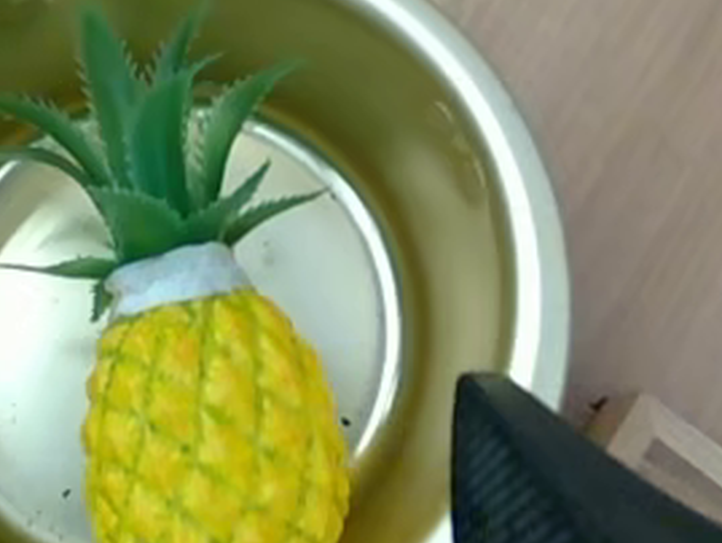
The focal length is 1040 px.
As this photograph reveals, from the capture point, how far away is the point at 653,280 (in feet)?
0.71

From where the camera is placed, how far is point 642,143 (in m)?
0.22

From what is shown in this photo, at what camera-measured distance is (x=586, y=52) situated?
0.22m

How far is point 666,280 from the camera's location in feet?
0.71

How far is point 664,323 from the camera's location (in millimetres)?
215

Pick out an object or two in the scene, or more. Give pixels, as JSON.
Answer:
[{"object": "round golden metal pot", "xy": [479, 151]}, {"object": "green leafy crown", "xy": [159, 141]}]

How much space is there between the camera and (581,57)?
0.715 ft
